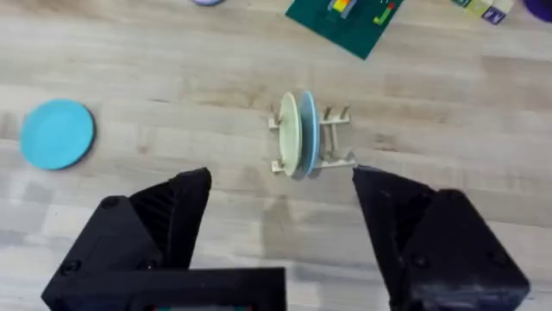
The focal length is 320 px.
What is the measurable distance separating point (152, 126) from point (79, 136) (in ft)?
0.372

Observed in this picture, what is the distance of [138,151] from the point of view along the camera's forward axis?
0.499m

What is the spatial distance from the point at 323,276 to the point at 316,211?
9.3 cm

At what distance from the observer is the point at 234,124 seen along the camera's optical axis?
1.665 feet

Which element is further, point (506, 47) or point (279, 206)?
point (506, 47)

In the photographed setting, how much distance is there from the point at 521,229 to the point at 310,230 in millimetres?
312

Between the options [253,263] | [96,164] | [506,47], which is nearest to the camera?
[253,263]

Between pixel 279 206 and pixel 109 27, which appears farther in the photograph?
pixel 109 27

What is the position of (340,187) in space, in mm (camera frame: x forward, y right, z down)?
(483, 92, 56)

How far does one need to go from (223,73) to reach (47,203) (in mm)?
339

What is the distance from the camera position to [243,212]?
1.563 feet

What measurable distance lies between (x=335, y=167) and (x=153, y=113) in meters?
0.305

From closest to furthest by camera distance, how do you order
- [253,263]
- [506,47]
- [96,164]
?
[253,263]
[96,164]
[506,47]

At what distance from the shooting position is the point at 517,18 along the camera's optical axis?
1.789ft

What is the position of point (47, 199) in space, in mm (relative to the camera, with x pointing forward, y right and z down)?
(484, -358, 74)

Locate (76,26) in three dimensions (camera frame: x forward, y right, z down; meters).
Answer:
(0.550, -0.356, -0.218)

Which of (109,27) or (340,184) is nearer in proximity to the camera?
(340,184)

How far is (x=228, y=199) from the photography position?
48.1 centimetres

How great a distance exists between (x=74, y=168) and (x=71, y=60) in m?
0.189

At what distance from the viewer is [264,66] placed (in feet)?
1.738

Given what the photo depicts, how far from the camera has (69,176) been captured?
49.1 cm

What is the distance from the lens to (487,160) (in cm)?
49.1

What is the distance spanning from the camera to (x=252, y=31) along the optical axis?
544mm
